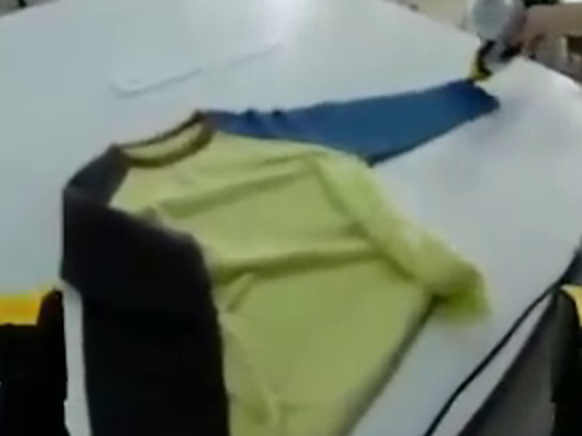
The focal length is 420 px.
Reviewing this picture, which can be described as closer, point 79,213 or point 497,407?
point 497,407

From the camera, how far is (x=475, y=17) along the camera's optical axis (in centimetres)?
48.7

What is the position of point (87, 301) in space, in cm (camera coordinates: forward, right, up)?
(32.6, -16.9, -7.8)

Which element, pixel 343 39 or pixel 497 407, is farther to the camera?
pixel 343 39

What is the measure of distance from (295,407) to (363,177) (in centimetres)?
25.7

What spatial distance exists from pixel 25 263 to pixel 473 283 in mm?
392

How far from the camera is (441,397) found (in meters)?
0.292

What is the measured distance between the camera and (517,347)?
31.9cm

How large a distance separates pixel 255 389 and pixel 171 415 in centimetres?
6.2

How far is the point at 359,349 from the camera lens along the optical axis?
313mm

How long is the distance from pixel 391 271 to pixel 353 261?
0.036 m

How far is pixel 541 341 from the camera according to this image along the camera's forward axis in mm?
324

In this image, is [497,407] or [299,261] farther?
[299,261]

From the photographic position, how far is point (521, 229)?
41.9cm

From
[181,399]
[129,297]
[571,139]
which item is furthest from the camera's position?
[571,139]

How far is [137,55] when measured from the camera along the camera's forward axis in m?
0.660

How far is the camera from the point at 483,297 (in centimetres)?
30.6

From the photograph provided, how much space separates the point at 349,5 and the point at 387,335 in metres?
0.856

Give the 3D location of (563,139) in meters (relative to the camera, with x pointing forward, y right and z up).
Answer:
(0.555, 0.423, 0.100)

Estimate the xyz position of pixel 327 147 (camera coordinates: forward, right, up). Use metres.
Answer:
(0.502, 0.043, 0.085)

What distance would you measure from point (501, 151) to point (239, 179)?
1.149 feet

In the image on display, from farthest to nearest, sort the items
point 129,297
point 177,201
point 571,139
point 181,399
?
point 571,139 > point 177,201 > point 129,297 > point 181,399

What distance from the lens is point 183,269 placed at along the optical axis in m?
0.329
